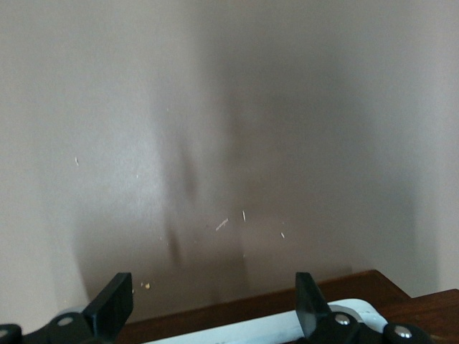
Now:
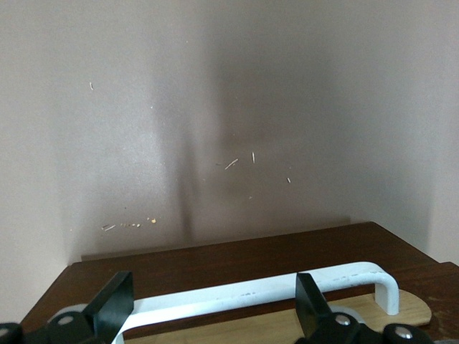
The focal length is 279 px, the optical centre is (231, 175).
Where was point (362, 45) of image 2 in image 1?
[346, 95]
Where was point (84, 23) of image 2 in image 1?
[66, 103]
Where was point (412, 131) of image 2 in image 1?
[407, 174]
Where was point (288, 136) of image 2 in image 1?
[278, 192]
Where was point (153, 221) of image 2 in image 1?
[147, 286]
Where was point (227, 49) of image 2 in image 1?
[209, 113]
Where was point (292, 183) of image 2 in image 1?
[287, 238]
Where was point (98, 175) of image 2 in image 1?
[89, 246]
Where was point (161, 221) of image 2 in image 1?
[155, 286]
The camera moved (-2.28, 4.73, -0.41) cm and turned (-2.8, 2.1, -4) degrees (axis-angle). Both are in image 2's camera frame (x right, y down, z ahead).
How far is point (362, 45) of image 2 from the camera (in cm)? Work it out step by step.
Match in image 1: (346, 95)
Lens distortion: small
Without the rotation = (346, 95) rotated by (2.8, -2.1, 4) degrees = (342, 89)
Disparity in y = 89 - 45 = 44 px
Pixels from centre = 89 - 175 = -86 px
Depth = (focal length * move down - pixels from centre * move ahead) / disparity = (279 * 4.73 - (-86) * (-0.41)) / 44 = (1319.67 - 35.26) / 44 = 1284.41 / 44 = 29.2 cm
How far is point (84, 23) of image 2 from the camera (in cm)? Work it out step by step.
Match in image 1: (66, 103)
Lens distortion: small
Without the rotation = (66, 103) rotated by (2.8, -2.1, 4) degrees = (55, 74)
Disparity in y = 74 - 23 = 51 px
Pixels from centre = 74 - 175 = -101 px
Depth = (focal length * move down - pixels from centre * move ahead) / disparity = (279 * 4.73 - (-101) * (-0.41)) / 51 = (1319.67 - 41.41) / 51 = 1278.26 / 51 = 25.1 cm
